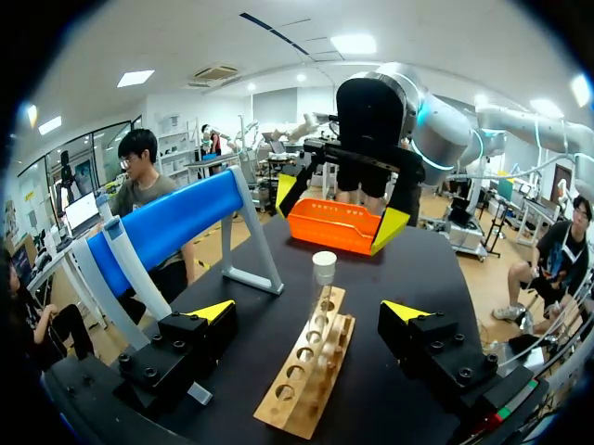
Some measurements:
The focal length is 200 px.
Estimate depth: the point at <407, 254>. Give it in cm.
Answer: 54 centimetres
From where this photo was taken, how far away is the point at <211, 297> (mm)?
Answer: 399 millimetres
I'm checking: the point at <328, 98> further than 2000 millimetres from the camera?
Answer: yes
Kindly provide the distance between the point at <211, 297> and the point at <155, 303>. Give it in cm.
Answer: 27 centimetres
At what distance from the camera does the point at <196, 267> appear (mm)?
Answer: 1660 millimetres
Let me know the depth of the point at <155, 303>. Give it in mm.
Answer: 150 millimetres
